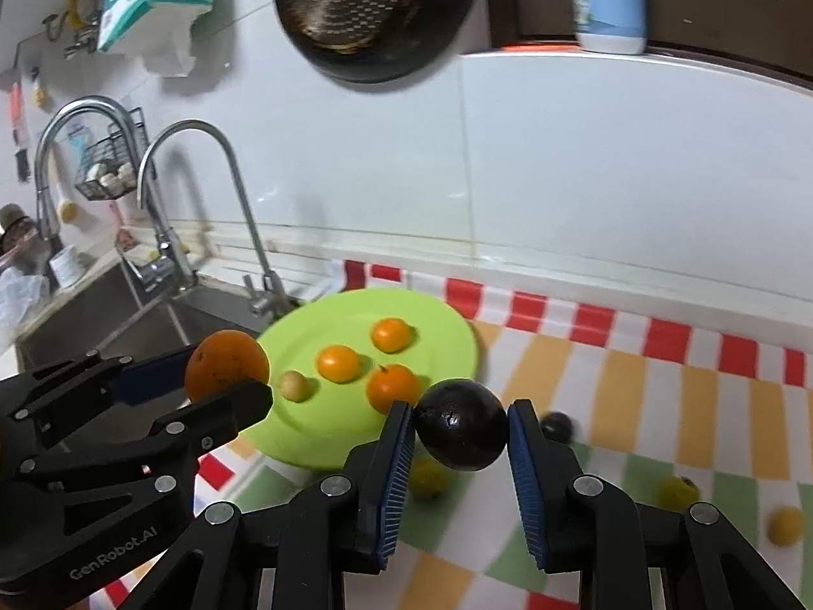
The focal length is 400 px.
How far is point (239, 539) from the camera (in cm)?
6.0
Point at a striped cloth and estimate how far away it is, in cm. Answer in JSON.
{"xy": [712, 441], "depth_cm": 24.5}
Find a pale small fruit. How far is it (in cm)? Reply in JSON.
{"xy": [295, 385], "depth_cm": 30.2}
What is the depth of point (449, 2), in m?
0.249
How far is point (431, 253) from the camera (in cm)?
42.4
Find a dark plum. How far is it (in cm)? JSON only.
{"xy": [462, 425], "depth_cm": 11.1}
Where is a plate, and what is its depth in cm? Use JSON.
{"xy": [340, 313], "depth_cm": 40.0}
